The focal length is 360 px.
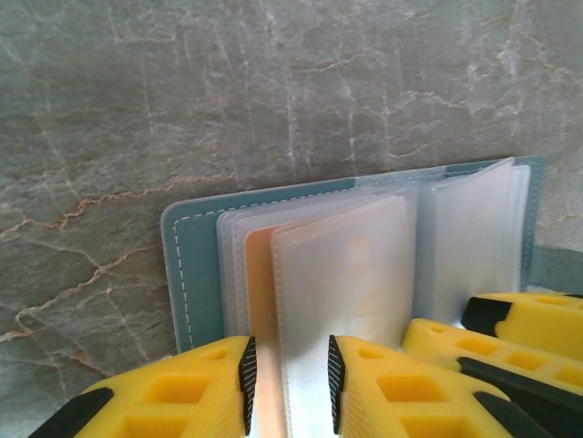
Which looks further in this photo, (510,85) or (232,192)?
(510,85)

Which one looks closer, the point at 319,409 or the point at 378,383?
the point at 378,383

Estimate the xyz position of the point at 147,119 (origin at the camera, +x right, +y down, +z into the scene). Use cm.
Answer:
(-3.2, -2.3, 8.2)

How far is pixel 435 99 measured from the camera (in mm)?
125

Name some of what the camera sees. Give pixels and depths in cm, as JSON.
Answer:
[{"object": "orange card", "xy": [260, 301], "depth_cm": 9.6}]

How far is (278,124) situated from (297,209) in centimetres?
2.4

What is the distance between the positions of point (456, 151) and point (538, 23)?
6.5 cm

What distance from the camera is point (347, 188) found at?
0.371ft

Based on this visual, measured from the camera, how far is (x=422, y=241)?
132 mm

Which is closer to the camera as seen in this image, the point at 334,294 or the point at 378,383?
the point at 378,383

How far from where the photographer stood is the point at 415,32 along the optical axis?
0.374ft

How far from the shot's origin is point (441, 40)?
120mm

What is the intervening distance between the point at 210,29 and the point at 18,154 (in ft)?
0.164

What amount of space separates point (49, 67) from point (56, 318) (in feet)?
0.179

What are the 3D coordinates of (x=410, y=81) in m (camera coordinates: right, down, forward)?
(0.041, -0.045, 0.117)

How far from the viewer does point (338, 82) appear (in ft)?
0.343

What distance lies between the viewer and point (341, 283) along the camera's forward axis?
10.8 cm

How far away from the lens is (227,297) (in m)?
0.094
